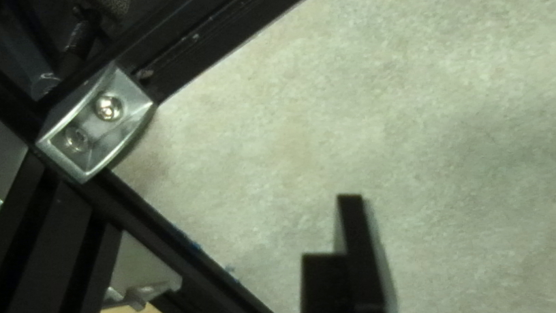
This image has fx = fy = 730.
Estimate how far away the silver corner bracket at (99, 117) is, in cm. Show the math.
Actual size ≈ 3.5 cm
Edge pixels: (55, 162), (135, 82)
Size in the image = √((135 − 55)² + (162 − 82)²) = 113 px
Distance = focal length × actual size ÷ size in the image = 730 × 3.5 ÷ 113 = 22.6 cm
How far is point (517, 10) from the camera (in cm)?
21.3
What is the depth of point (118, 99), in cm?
22.7
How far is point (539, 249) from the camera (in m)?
0.271
